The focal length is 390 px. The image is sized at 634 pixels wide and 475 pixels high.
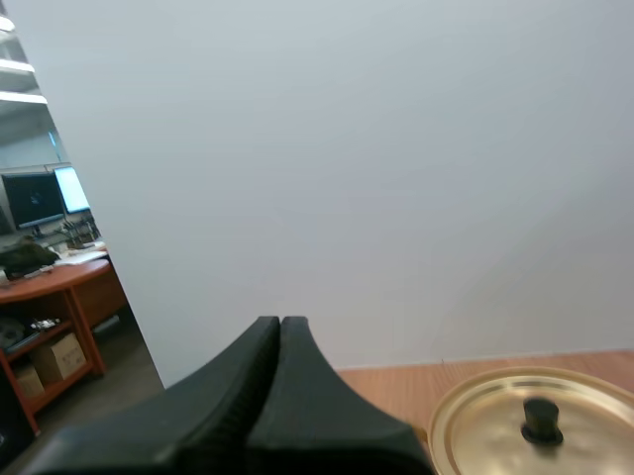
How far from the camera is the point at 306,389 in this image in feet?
0.240

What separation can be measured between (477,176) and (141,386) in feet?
7.962

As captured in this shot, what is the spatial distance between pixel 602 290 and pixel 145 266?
2.031ft

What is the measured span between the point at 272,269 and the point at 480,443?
33.0 cm

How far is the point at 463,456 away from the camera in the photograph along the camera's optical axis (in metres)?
0.299

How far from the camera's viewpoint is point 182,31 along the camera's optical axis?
0.473m

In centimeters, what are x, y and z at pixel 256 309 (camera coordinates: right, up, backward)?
(-10.0, -10.7, -56.6)

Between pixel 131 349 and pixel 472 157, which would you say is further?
pixel 131 349

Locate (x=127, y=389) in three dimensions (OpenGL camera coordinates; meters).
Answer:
(-1.173, -0.913, -2.276)

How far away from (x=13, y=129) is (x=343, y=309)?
4101 millimetres

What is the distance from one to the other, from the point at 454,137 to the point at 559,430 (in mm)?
305

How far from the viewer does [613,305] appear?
455 mm

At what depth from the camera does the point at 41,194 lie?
9.459ft

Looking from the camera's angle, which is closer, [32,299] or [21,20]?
[21,20]

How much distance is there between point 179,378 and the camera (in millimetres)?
641

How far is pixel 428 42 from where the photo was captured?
16.59 inches

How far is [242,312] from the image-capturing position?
57.3 cm

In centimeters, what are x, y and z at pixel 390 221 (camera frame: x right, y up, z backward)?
(8.4, 1.9, -48.5)

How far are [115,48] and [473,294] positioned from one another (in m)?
0.557

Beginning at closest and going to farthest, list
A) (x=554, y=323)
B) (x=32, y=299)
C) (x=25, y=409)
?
(x=554, y=323), (x=25, y=409), (x=32, y=299)

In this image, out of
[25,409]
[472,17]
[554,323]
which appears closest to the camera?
[472,17]

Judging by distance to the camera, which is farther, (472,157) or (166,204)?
(166,204)

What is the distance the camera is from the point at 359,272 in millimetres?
514
